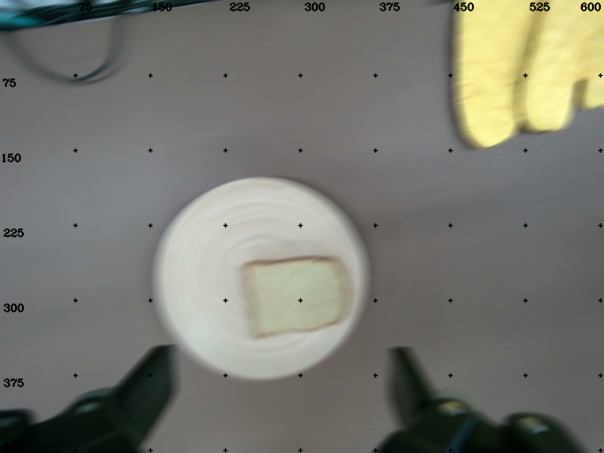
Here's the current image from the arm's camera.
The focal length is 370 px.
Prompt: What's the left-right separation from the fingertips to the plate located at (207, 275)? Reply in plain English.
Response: The sideways correction needed to align the end effector with the plate located at (207, 275) is 5.5 inches left.

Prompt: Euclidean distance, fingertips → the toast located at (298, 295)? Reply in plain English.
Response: The gap between the jaw tips and the toast located at (298, 295) is about 15.3 inches.

